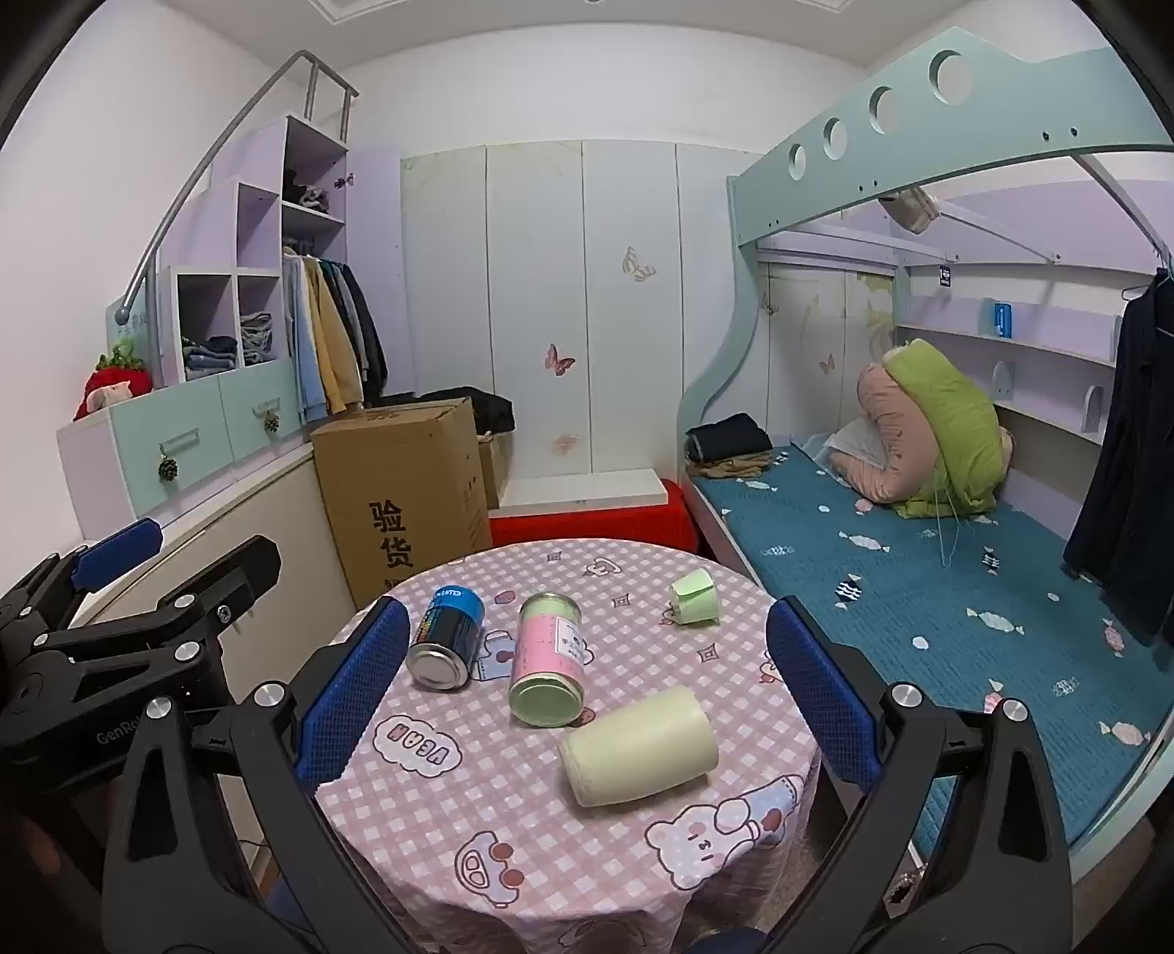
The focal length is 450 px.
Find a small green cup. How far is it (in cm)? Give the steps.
Pixel: (694, 596)
Edges: (694, 570), (695, 625)
Size in the image = sqrt((695 - 694)^2 + (625 - 570)^2) = 55 px
Physical size ≈ 6.3 cm
Depth = focal length * physical size / size in the image = 450 * 6.3 / 55 = 51.5 cm
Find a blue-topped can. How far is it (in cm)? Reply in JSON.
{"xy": [446, 637], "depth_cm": 41.1}
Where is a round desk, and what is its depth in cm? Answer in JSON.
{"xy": [470, 823], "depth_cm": 26.6}
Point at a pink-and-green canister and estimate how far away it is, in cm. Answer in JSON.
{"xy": [551, 665], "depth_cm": 36.4}
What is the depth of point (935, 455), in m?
1.164
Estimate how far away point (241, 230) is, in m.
1.028
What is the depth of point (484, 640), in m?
0.497
